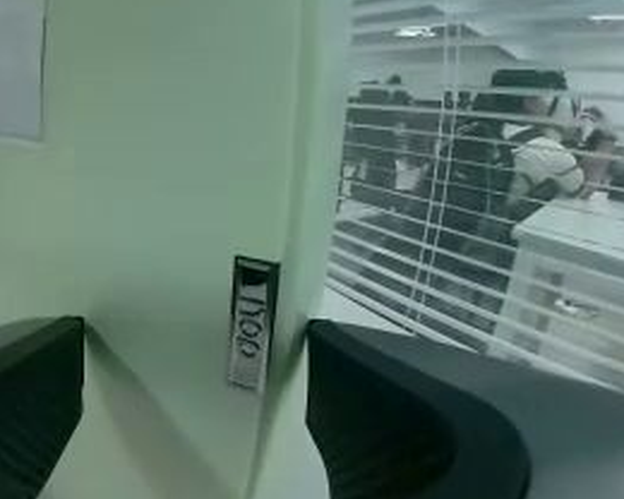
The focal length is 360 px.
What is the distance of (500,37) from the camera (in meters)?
0.287

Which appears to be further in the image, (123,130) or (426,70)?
(426,70)

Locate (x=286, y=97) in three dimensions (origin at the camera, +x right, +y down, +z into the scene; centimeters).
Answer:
(-0.4, -3.0, 6.9)

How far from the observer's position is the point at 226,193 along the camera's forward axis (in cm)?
7.8

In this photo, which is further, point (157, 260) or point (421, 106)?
point (421, 106)

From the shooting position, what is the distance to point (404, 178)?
0.392 meters

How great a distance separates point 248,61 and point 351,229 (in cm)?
39.3

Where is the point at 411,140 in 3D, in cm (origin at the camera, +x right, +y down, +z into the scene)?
(10.7, -10.8, 37.6)

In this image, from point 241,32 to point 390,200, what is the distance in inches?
14.18

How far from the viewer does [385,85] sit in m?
0.377

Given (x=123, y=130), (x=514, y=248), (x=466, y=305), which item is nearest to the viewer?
(x=123, y=130)

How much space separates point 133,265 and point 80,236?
18 mm

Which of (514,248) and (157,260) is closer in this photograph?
(157,260)

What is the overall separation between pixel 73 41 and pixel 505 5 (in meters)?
0.350

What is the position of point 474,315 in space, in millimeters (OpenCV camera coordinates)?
(156, 67, 368)

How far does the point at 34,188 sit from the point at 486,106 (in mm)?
352

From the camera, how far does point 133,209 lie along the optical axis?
8.3 centimetres

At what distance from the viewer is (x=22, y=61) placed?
0.071 m

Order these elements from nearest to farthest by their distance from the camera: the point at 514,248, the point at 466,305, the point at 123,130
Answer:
the point at 123,130 < the point at 514,248 < the point at 466,305

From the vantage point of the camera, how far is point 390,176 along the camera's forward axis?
0.403 metres

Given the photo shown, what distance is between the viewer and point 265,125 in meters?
0.072

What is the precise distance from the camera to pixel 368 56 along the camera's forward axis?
1.251 feet

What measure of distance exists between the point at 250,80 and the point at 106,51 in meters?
0.040
